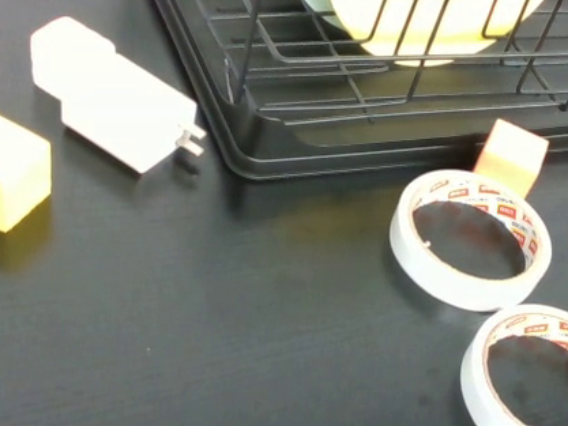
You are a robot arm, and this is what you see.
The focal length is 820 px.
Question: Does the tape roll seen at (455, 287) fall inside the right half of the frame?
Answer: yes

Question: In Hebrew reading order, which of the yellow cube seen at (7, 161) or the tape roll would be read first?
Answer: the tape roll

